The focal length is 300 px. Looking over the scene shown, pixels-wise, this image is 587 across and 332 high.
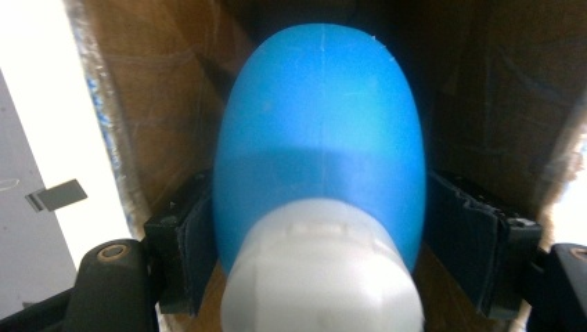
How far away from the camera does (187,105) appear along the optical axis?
0.097 meters

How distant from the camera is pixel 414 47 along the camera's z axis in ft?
0.489

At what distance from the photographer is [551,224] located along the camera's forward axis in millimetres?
60

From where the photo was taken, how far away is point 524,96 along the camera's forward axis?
0.073 m

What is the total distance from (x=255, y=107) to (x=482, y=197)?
57 millimetres

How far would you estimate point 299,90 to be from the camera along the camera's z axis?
0.057m

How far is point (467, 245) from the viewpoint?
71 millimetres

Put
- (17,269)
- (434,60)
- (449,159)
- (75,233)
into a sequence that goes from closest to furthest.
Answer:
(449,159)
(434,60)
(75,233)
(17,269)

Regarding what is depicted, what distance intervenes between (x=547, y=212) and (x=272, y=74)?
2.45 inches

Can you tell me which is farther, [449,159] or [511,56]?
[449,159]

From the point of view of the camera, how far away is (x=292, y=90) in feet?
0.190

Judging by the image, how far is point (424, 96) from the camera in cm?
13.4

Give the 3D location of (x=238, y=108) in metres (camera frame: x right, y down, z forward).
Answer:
(-0.012, -0.012, 0.063)

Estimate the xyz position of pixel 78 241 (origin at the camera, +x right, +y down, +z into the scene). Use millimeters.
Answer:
(-220, 77, 304)

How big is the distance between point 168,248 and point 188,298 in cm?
1.3

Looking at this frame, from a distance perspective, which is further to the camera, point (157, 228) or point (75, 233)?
point (75, 233)

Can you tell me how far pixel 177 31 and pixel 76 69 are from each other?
0.669ft

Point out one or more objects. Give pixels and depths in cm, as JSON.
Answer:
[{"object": "blue bottle", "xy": [319, 145], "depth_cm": 5.6}]
